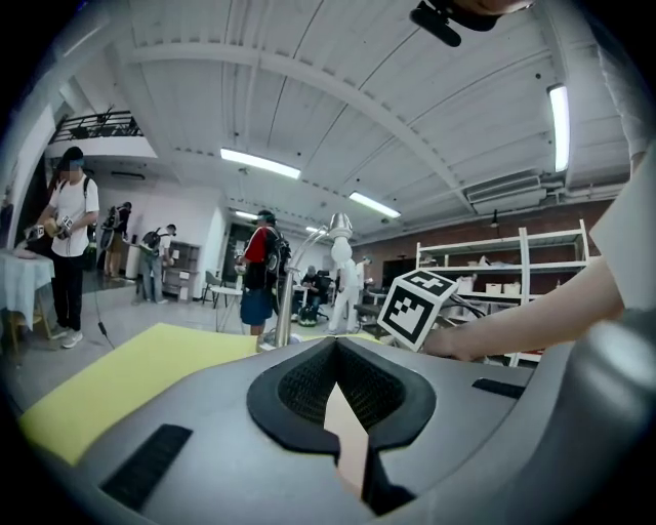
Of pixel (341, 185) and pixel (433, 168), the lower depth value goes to pixel (433, 168).
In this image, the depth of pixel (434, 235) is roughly 3.59 meters.
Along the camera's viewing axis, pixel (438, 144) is 1.56 meters out.
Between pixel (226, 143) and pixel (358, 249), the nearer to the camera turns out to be pixel (226, 143).
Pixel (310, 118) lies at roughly 1.53 meters from the camera.
